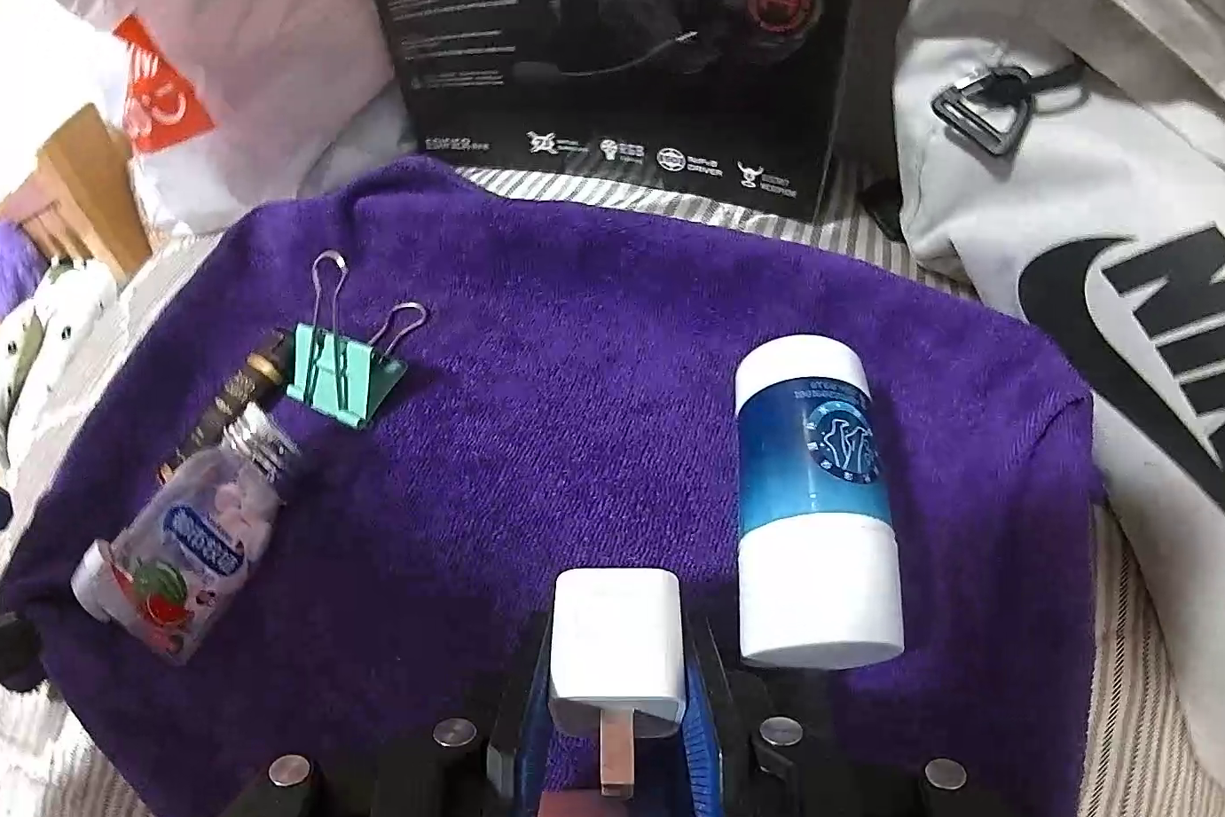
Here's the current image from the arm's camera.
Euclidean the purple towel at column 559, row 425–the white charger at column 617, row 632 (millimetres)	74
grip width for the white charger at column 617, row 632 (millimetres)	25
